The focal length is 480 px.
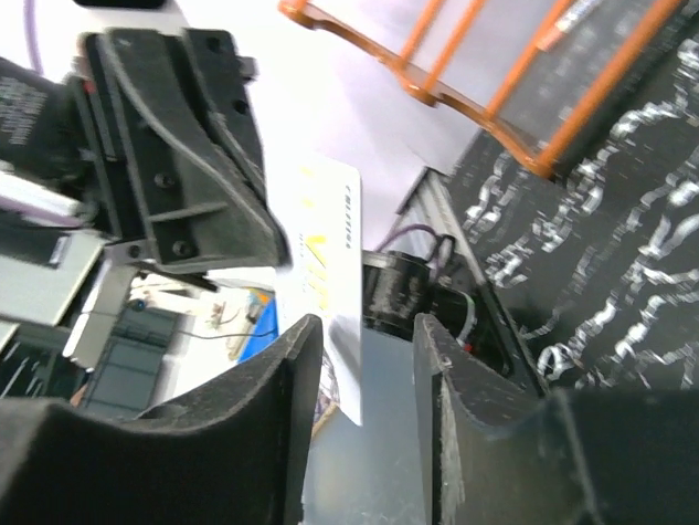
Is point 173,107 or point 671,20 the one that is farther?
point 671,20

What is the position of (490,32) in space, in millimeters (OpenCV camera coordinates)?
(180, -292, 595)

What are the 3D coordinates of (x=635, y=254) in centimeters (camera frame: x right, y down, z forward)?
(22.8, -0.6, 36.1)

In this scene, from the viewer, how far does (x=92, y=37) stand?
0.668 ft

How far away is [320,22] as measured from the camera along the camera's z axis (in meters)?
0.474

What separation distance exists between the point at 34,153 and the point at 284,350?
19.0 cm

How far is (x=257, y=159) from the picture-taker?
0.190 metres

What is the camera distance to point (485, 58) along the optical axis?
0.612m

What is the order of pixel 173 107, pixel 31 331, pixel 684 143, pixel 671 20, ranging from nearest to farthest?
pixel 173 107 → pixel 684 143 → pixel 671 20 → pixel 31 331

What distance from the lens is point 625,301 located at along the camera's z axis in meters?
0.355

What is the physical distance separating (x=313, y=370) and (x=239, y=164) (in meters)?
0.091

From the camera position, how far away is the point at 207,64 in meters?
0.211

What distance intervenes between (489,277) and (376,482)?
0.283m

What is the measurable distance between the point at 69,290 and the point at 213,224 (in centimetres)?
288.8

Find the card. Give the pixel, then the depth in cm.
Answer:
[331,251], 14.3 cm

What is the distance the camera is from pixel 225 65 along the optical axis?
215 millimetres

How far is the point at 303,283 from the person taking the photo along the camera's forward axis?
16.4cm

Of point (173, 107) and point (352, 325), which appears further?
point (173, 107)
